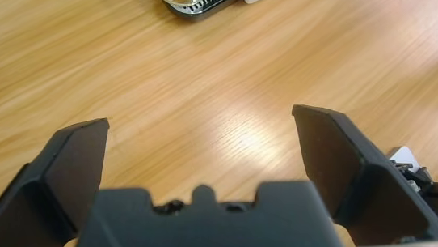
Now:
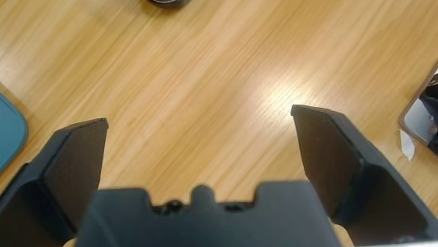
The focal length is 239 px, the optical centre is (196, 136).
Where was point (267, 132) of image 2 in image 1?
[241, 170]
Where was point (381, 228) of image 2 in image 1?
on the gripper
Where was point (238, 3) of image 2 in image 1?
[247, 40]
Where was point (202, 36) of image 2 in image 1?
[206, 57]
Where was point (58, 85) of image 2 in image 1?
[32, 52]
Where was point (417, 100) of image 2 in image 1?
hidden
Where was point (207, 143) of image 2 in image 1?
[180, 165]
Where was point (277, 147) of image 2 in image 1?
[246, 188]
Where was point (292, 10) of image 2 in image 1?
[292, 65]
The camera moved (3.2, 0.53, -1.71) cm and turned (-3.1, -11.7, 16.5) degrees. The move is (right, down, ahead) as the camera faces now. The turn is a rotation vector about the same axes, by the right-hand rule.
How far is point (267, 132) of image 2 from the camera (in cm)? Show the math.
In image 1: (241, 170)
Lens distortion: small
With the camera's turn undone = (241, 170) rotated by (3.1, 11.7, -16.5) degrees = (300, 137)
Disparity in x = 300 - 267 = 33 px
Pixels from centre = 300 - 196 = 104 px
Depth = (focal length * move right - pixels from centre * move ahead) / disparity = (239 * 3.2 - 104 * (-1.71)) / 33 = (764.8 - (-177.84)) / 33 = 942.64 / 33 = 28.6 cm
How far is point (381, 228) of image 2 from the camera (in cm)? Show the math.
In image 1: it moves with the camera, so can't triangulate
Estimated depth ≈ 7.0 cm
